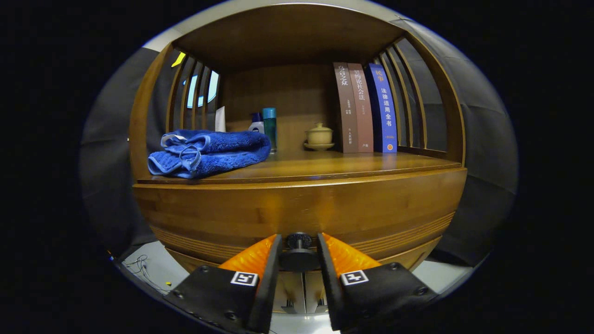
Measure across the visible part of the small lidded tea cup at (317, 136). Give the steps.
Real span ≈ 6.7 cm
Edge pixels: (306, 136), (332, 136)
Span in the image = 332 - 306 = 26 px
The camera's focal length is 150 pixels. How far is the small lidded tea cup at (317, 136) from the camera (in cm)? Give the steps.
Depth = focal length · real span / span in the image = 150 · 6.7 / 26 = 38.7 cm
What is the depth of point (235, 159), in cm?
19.0
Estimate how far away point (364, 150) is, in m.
0.311
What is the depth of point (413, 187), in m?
0.121
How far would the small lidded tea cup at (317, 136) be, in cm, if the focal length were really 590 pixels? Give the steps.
Depth = focal length · real span / span in the image = 590 · 6.7 / 26 = 152.0 cm
